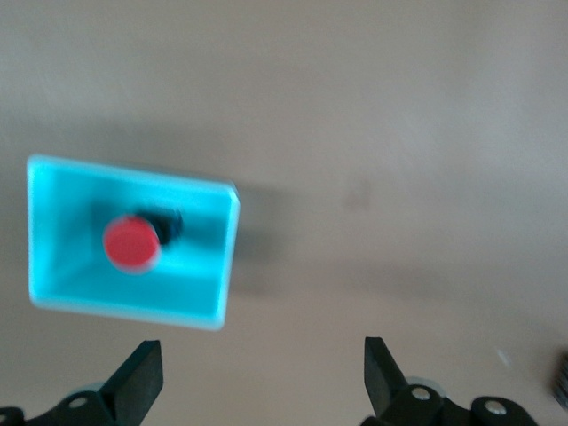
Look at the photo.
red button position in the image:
(131, 243)
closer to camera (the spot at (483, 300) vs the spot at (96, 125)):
the spot at (96, 125)
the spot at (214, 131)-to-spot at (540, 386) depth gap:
75 millimetres
